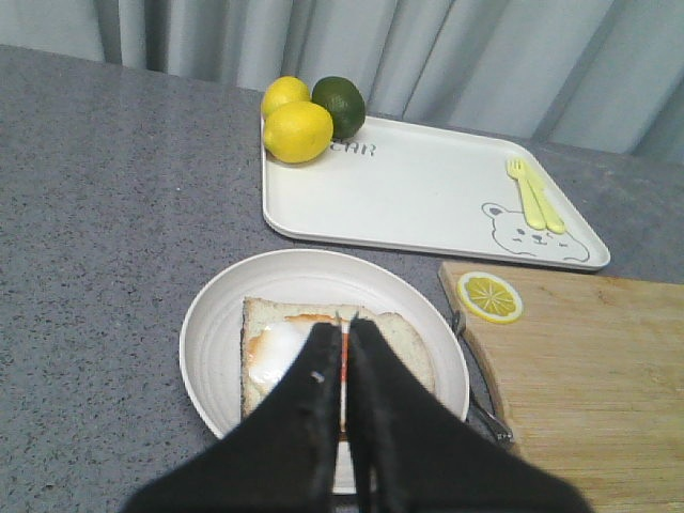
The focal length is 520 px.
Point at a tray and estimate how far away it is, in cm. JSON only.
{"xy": [404, 186], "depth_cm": 59.9}
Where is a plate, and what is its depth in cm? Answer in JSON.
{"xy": [324, 277], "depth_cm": 43.4}
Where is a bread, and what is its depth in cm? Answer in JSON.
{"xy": [289, 321], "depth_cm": 37.0}
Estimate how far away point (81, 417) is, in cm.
30.6
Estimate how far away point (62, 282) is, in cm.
37.8
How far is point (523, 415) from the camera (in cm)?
36.8
